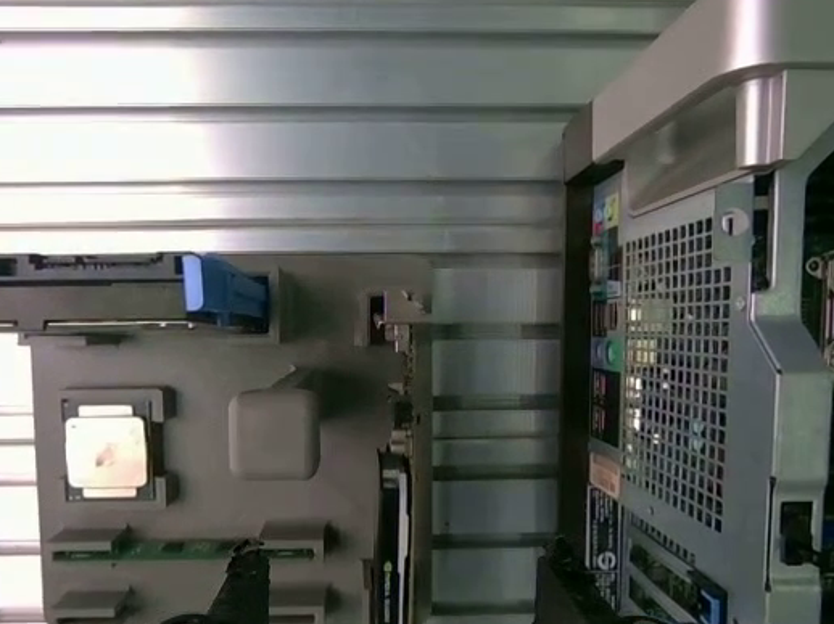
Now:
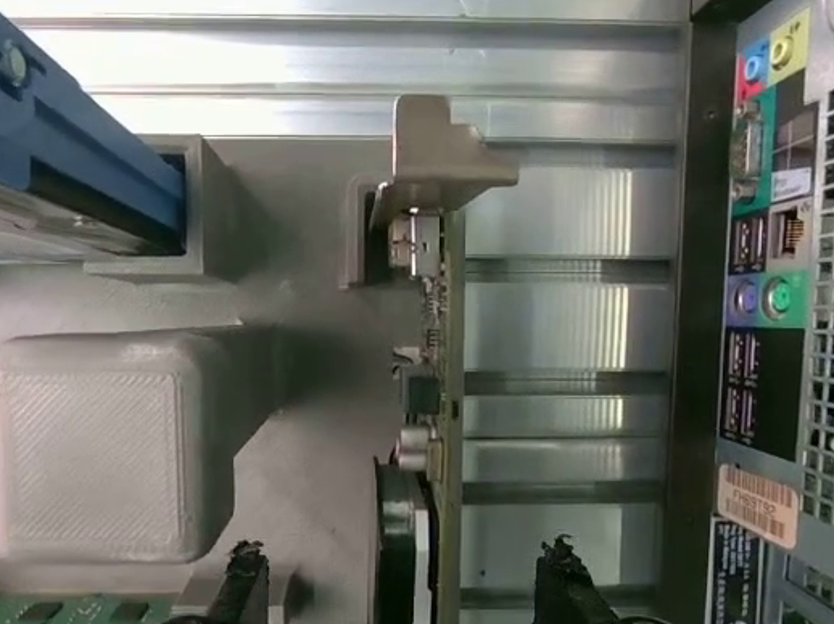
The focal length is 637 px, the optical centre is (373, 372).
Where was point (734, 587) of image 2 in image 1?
[603, 530]
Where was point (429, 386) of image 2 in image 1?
[407, 408]
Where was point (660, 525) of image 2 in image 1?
[558, 491]
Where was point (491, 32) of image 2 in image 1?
[447, 186]
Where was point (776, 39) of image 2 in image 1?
[607, 203]
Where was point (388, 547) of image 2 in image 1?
[385, 500]
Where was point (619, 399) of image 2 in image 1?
[530, 412]
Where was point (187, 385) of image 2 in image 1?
[309, 412]
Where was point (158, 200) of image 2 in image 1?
[258, 306]
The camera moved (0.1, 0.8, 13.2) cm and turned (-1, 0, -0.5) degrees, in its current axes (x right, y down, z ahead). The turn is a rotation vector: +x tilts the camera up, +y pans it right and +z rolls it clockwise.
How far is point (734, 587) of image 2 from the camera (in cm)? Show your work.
Match in image 1: (603, 530)
Lens distortion: small
With the camera's turn undone = (603, 530) rotated by (1, 0, 0.5) degrees = (601, 520)
Parallax in x = 601 − 734 = -133 px
Pixels from centre = 601 − 373 = 228 px
Depth = (focal length × move right − pixels from centre × move ahead) ÷ parallax = (637 × 0.1 − 228 × 13.2) ÷ (-133) = (63.7 − 3009.6) ÷ (-133) = -2945.9 ÷ (-133) = 22.1 cm
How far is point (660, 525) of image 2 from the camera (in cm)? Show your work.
Match in image 1: (558, 491)
Lens distortion: small
With the camera's turn undone = (558, 491) rotated by (1, 0, 0.5) degrees = (556, 481)
Parallax in x = 556 − 660 = -104 px
Pixels from centre = 556 − 373 = 183 px
Depth = (focal length × move right − pixels from centre × move ahead) ÷ parallax = (637 × 0.1 − 183 × 13.2) ÷ (-104) = (63.7 − 2415.6) ÷ (-104) = -2351.9 ÷ (-104) = 22.6 cm
